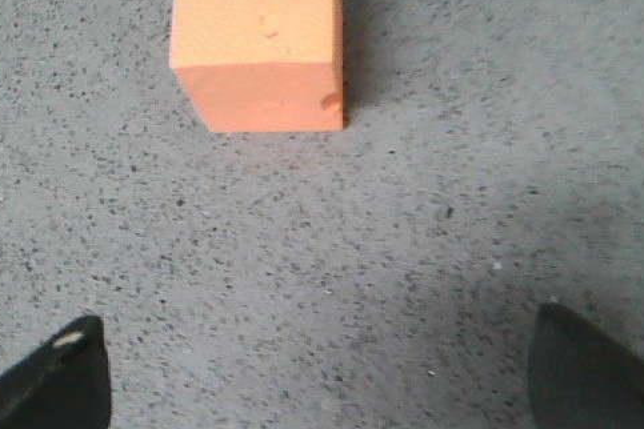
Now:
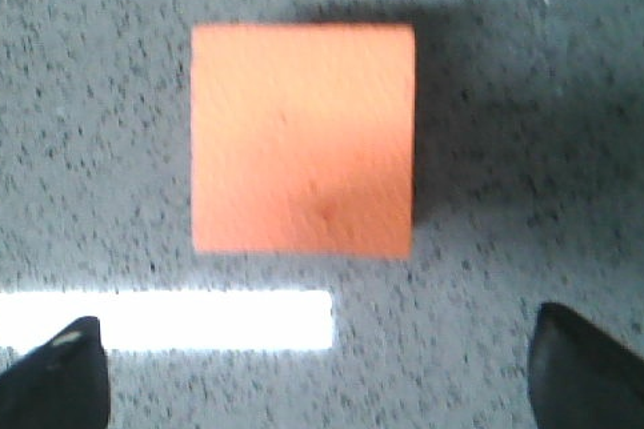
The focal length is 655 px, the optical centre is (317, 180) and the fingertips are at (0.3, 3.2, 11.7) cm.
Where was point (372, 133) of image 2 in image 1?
out of view
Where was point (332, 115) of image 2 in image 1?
out of view
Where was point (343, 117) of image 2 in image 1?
out of view
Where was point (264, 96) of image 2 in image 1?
out of view
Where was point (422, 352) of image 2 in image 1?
[359, 223]
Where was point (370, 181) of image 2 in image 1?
[302, 13]
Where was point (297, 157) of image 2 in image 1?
[250, 2]
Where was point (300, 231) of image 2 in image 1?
[251, 48]
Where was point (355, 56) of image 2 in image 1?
out of view
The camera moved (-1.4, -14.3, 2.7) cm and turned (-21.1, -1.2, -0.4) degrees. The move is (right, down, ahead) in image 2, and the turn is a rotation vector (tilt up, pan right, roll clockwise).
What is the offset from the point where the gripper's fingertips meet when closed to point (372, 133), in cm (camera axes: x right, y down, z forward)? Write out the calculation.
Same point in image 1: out of view, so can't triangulate
Estimated depth ≈ 17.4 cm
Right of the camera = (x - centre x) * depth / focal length = (372 - 317) * 17.4 / 655 = 1.5 cm
Down from the camera = (y - centre y) * depth / focal length = (133 - 180) * 17.4 / 655 = -1.2 cm
From the fingertips = (right, down, depth) - fingertips = (1.5, -1.2, 17.4) - (0.3, 3.2, 11.7) = (1.2, -4.4, 5.7) cm
If I closed now, would that point be between the fingertips? no
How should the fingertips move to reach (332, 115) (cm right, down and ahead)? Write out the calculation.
Same point in image 1: out of view, so can't triangulate
Estimated depth ≈ 17.5 cm
Right of the camera = (x - centre x) * depth / focal length = (332 - 317) * 17.5 / 655 = 0.4 cm
Down from the camera = (y - centre y) * depth / focal length = (115 - 180) * 17.5 / 655 = -1.7 cm
From the fingertips = (right, down, depth) - fingertips = (0.4, -1.7, 17.5) - (0.3, 3.2, 11.7) = (0.1, -4.9, 5.8) cm
If I closed now, would that point be between the fingertips? no
